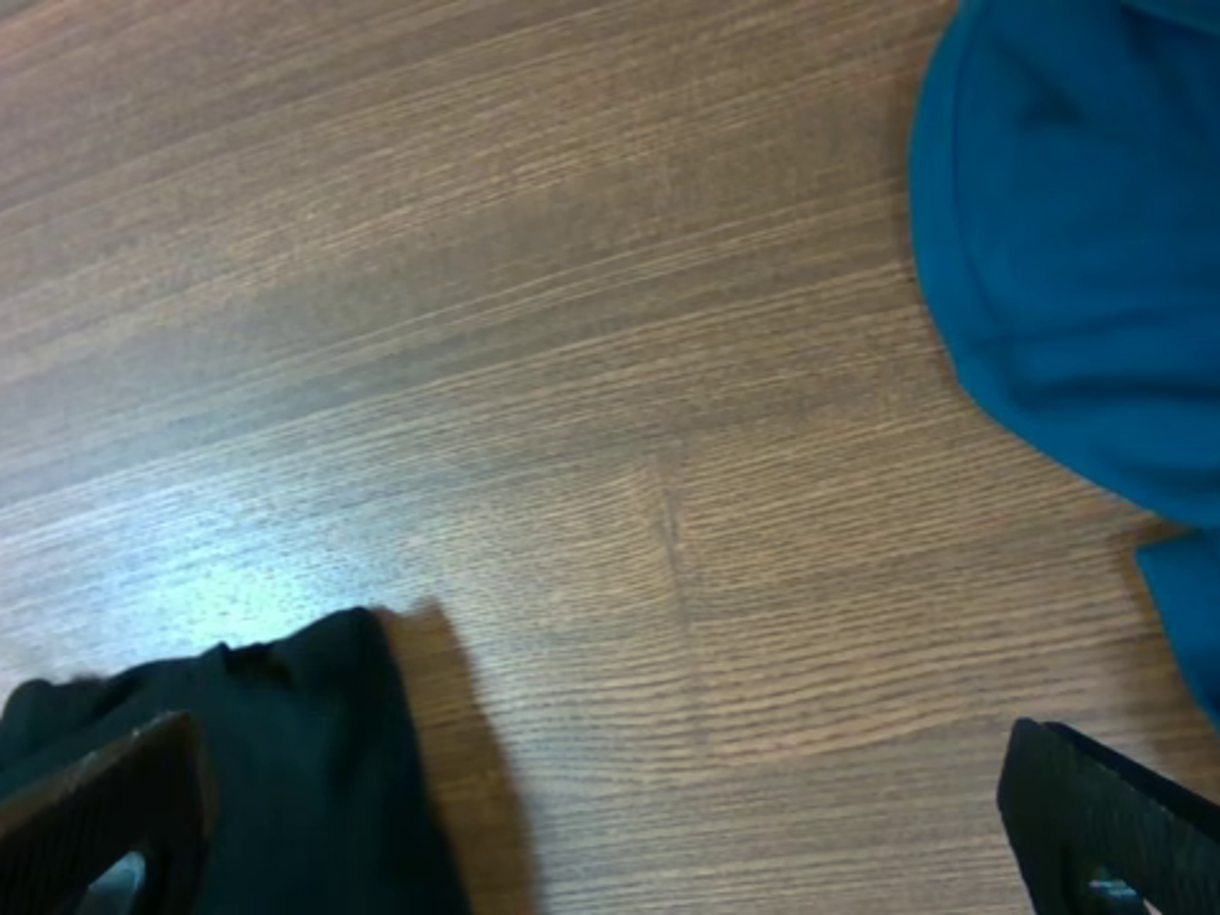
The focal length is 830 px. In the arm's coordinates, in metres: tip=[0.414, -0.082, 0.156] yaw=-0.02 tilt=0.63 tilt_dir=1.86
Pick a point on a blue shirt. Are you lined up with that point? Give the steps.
Blue shirt: at (1178, 151)
Going straight down, the gripper lands at: (744, 654)
Gap right in the picture ≈ 0.125 m
Gap up in the picture ≈ 0.142 m
Picture right, in the arm's axes = (cos(yaw), sin(yaw)) = (cos(-0.02), sin(-0.02)) = (1.000, -0.020)
Picture up, in the arm's axes = (-sin(yaw), cos(yaw)) = (0.020, 1.000)
Move = gap right × picture right + gap up × picture up = 0.125 × (1.000, -0.020) + 0.142 × (0.020, 1.000) = (0.128, 0.139) m
Goal = tip + move = (0.414, -0.082) + (0.128, 0.139) = (0.542, 0.057) m
Distance to move = √(0.128² + 0.139²) = 0.189 m
Lined up (within 0.02 m)? 0.189 ≥ 0.02, so no
